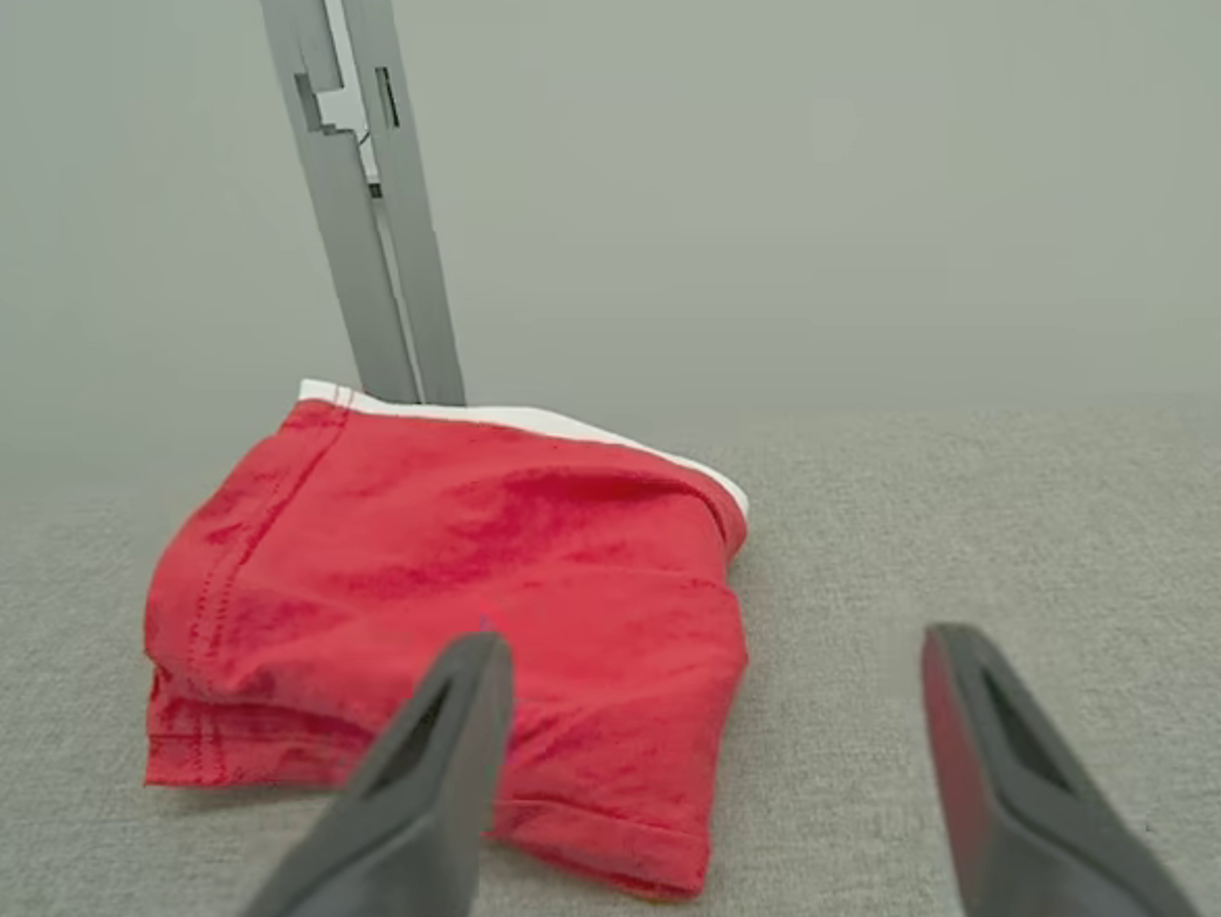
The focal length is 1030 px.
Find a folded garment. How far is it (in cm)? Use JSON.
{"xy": [451, 538], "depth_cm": 29.8}
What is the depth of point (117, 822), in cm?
26.5
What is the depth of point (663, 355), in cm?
75.2
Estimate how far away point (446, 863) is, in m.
0.084
